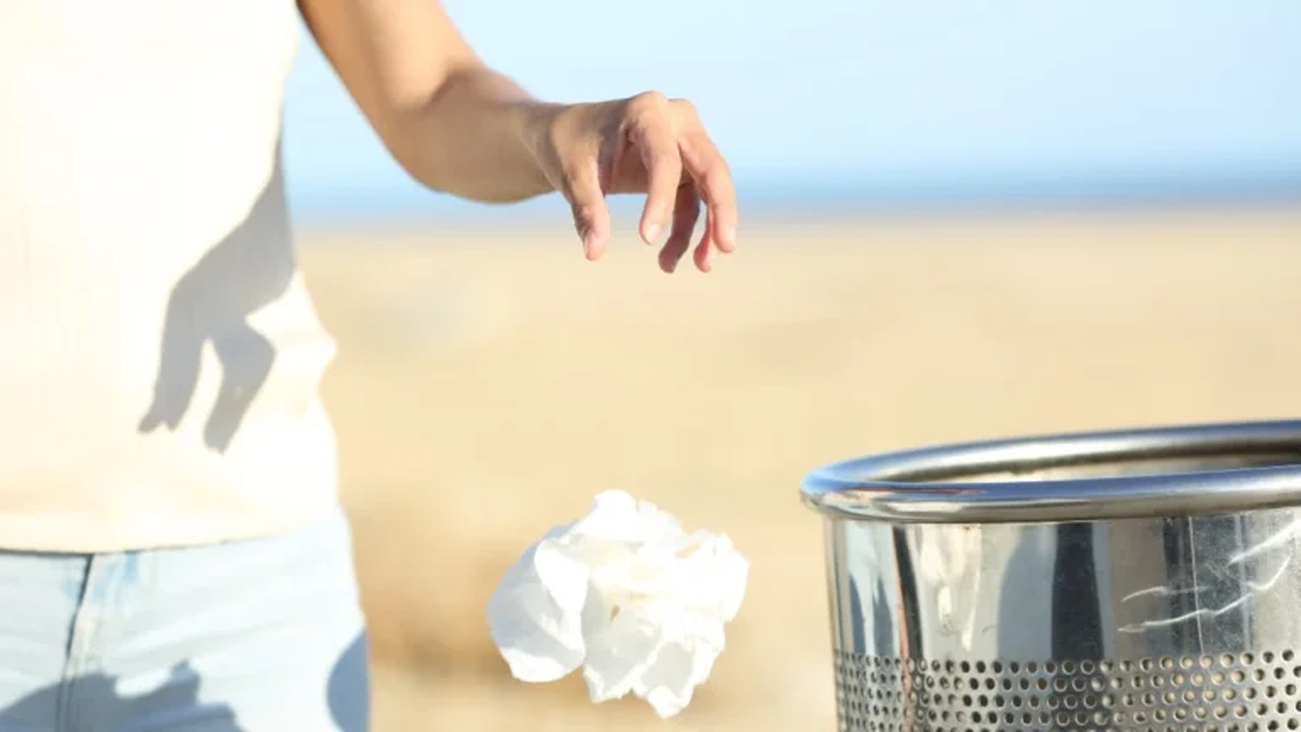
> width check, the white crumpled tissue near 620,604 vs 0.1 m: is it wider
Yes
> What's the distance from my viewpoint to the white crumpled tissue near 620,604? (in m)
About 1.45 m from the camera.
